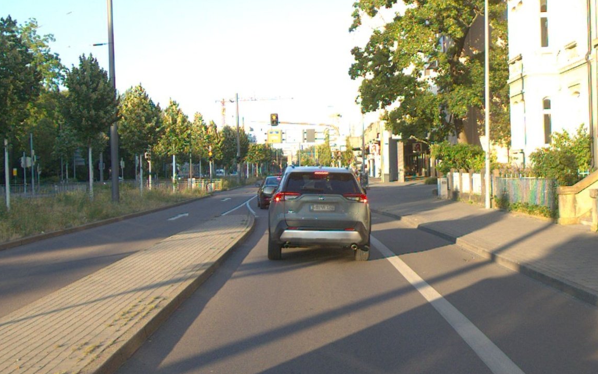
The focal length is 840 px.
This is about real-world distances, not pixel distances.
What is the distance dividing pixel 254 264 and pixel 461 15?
34.9 metres

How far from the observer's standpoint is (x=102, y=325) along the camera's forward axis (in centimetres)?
830

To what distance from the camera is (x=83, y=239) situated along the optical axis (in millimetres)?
21575

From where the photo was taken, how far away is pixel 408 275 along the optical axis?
13.3 meters

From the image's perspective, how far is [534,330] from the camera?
27.7ft

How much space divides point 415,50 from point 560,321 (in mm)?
32425

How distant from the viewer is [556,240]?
17.1m

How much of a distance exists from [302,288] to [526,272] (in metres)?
4.23

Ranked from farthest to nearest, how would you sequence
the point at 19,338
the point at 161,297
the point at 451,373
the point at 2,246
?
the point at 2,246, the point at 161,297, the point at 19,338, the point at 451,373

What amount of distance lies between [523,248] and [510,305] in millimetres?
6447

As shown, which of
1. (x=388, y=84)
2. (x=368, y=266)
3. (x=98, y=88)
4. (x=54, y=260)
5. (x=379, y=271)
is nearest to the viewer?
(x=379, y=271)

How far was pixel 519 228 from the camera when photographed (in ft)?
67.9

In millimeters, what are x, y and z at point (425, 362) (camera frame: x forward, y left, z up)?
(7068, -1065, -1405)

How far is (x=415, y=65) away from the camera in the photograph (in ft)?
131

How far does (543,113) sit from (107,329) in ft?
93.4

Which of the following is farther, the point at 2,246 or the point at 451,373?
the point at 2,246

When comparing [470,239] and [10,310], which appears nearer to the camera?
[10,310]

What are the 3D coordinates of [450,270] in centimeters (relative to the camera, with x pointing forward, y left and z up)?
(1398, -253, -133)

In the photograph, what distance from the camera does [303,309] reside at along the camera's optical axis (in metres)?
9.71

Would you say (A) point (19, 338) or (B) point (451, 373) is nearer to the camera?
(B) point (451, 373)

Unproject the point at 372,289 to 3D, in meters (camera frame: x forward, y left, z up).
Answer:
(11.41, -1.01, -1.33)

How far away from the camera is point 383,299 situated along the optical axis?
34.4 ft

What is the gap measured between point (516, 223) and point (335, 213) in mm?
9627
